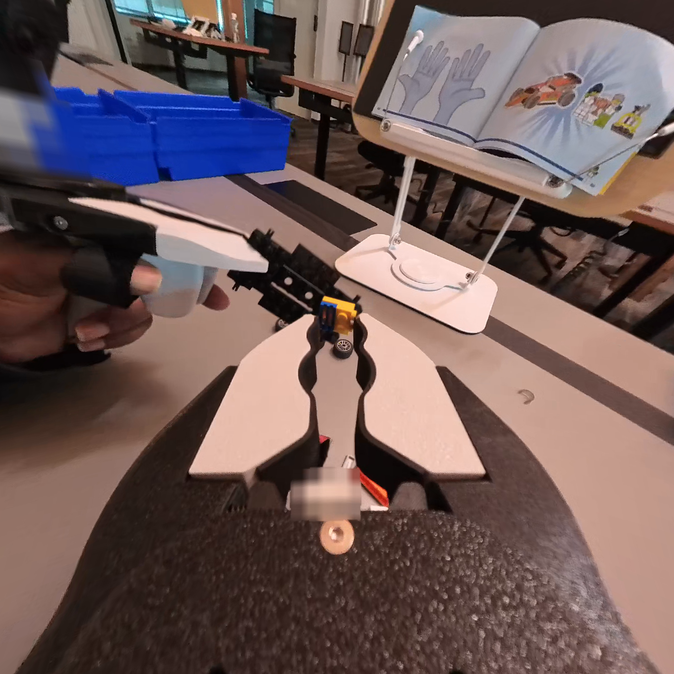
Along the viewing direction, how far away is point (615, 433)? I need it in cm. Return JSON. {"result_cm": 28.4}
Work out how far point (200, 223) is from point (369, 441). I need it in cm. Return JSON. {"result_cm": 16.4}
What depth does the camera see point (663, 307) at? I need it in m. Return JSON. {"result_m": 1.395}
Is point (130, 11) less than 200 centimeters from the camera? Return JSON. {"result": false}
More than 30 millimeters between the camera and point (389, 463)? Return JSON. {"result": true}
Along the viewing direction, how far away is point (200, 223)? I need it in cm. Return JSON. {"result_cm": 17.1}
